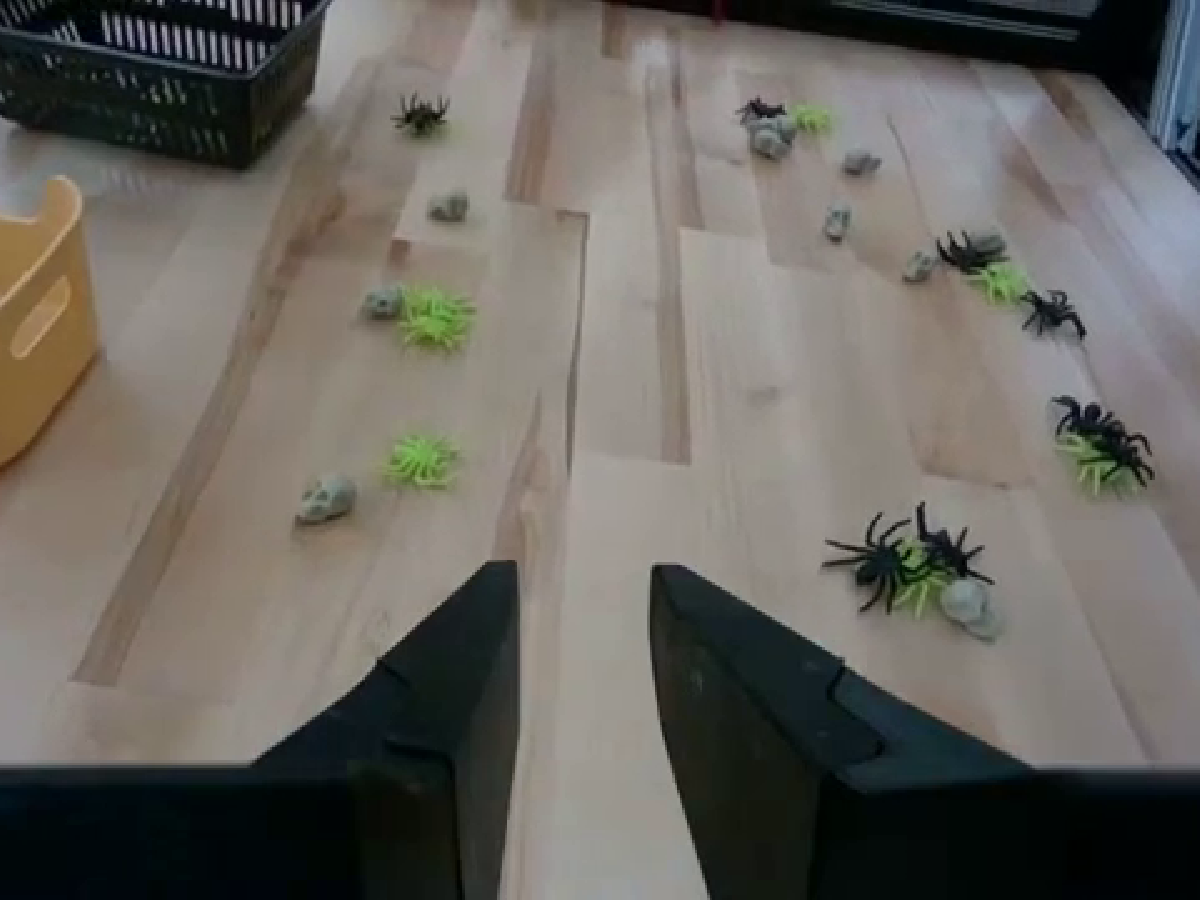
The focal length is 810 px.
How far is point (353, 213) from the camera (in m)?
0.374
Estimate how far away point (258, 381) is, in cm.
29.8
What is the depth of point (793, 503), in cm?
28.5
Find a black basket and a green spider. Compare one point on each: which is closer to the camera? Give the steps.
Black basket: at (171, 76), depth ~ 34.6 cm
Green spider: at (426, 453), depth ~ 28.2 cm
Depths: 28.2 < 34.6
Closer to the camera: green spider
